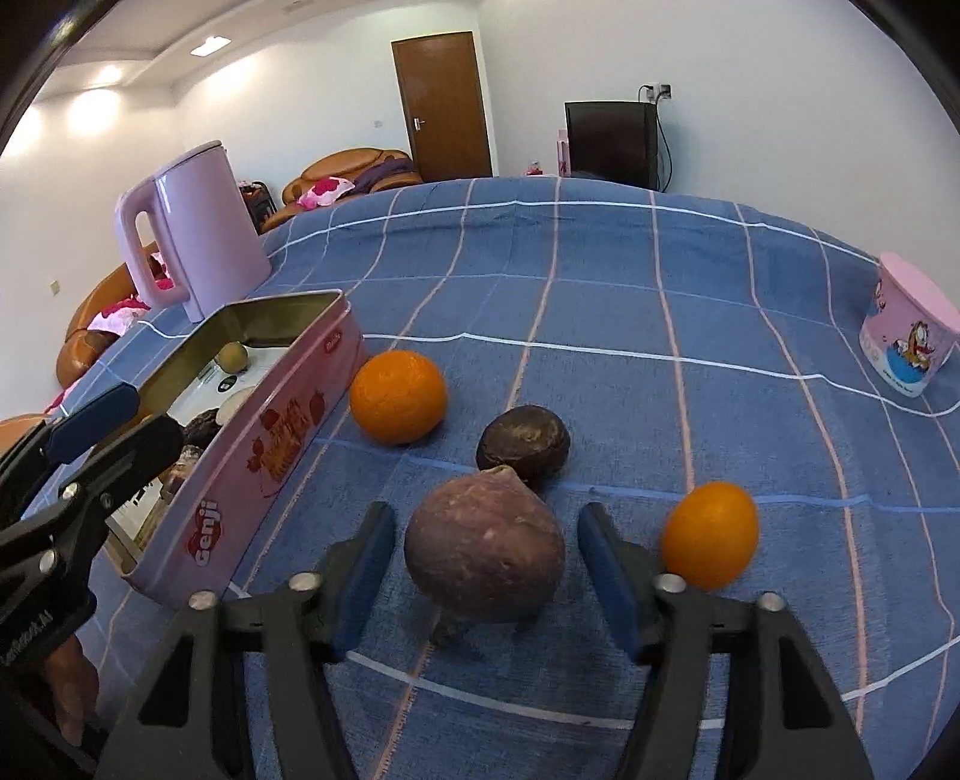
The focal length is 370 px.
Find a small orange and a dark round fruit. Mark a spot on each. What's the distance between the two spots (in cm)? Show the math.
Small orange: at (710, 543), depth ≈ 9.5 cm
Dark round fruit: at (523, 443), depth ≈ 13.8 cm
Gap across the image ≈ 6.4 cm
Depth gap = 13.8 - 9.5 = 4.3 cm
Straight-line distance = √(gap across the image² + depth gap²) = √(6.4² + 4.3²) = 7.7 cm
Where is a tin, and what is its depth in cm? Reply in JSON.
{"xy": [270, 456], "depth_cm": 15.6}
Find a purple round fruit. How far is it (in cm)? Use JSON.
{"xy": [486, 552], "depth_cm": 8.9}
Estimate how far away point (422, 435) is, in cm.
16.9
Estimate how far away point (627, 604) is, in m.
0.068
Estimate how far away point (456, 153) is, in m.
3.376
